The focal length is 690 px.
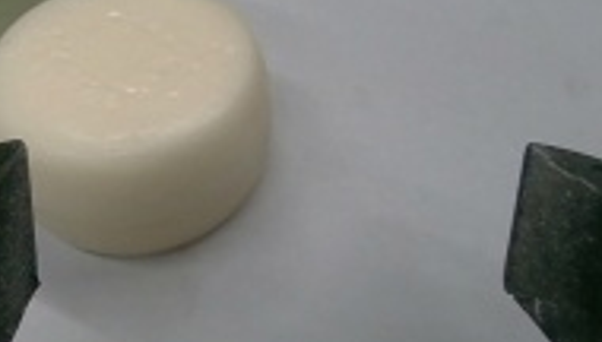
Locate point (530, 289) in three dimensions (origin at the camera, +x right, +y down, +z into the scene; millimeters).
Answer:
(31, 16, 99)

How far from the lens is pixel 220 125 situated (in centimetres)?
13.9

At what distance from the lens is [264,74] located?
0.500ft

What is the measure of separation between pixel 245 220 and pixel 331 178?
0.079 ft

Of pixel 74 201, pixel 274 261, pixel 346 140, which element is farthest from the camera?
pixel 346 140

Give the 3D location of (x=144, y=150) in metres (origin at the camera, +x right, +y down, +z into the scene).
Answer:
(-0.031, -0.004, 0.133)

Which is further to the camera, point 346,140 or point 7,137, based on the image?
point 346,140

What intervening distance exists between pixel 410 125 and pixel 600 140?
4.7cm

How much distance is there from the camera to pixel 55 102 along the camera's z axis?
0.456 ft

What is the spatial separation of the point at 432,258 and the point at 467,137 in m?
0.038

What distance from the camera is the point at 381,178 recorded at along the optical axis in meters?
0.174

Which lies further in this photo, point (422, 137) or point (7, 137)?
point (422, 137)

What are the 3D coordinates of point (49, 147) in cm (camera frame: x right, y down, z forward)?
(-5.1, -0.5, 13.3)

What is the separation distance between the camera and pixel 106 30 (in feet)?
0.500

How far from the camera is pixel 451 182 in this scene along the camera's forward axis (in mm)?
174

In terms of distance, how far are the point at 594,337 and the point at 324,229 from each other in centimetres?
8.3

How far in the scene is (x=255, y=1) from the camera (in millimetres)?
216

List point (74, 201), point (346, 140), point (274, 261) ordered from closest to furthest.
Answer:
1. point (74, 201)
2. point (274, 261)
3. point (346, 140)

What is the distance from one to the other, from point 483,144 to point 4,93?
0.116 meters

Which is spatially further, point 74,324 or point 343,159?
point 343,159

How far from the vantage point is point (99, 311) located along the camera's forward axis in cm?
14.9

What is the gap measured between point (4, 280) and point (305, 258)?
8.5 centimetres

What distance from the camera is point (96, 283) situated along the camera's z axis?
0.153 m
